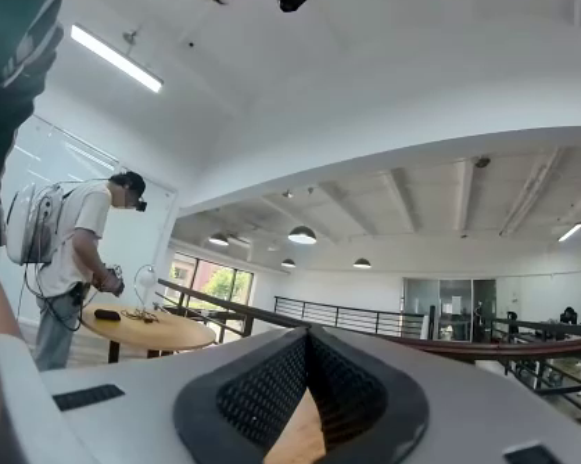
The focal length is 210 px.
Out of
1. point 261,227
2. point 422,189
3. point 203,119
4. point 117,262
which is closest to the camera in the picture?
point 117,262

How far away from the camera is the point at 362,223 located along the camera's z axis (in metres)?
5.568

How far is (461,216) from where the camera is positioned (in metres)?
4.062

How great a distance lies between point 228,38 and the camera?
76.66 inches

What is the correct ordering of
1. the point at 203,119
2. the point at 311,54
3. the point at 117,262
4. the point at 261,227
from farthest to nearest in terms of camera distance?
1. the point at 261,227
2. the point at 203,119
3. the point at 117,262
4. the point at 311,54

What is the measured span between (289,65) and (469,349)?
10.486ft

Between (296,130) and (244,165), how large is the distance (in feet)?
2.457

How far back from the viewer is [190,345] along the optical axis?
1143mm

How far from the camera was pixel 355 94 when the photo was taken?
5.373 feet

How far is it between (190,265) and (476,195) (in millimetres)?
7816

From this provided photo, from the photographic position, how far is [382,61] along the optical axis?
5.183 ft

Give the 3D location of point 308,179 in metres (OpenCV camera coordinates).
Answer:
(0.154, -0.461, 1.793)

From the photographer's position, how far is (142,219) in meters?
2.889

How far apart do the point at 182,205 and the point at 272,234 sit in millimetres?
3922

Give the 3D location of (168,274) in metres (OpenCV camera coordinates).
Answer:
(-3.695, 1.307, 5.924)

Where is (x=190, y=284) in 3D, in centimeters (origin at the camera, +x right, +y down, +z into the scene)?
(-317.3, 167.3, 634.1)

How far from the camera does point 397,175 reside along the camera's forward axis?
12.204 feet

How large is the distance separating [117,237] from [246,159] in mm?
2253

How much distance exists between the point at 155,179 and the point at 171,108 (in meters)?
1.221

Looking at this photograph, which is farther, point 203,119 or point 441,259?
point 441,259

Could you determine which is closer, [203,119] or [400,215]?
[203,119]

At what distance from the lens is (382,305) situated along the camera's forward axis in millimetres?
5850

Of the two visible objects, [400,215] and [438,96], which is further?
[400,215]
